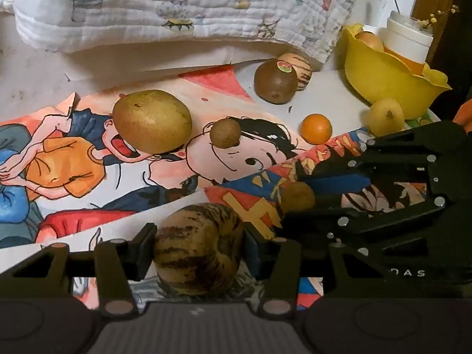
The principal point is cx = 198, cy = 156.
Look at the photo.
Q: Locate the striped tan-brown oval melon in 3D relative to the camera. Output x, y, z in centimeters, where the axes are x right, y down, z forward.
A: (0.0, 4.0, 12.2)
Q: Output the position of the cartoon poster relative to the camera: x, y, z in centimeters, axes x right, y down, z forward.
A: (-12.0, 0.3, 20.8)
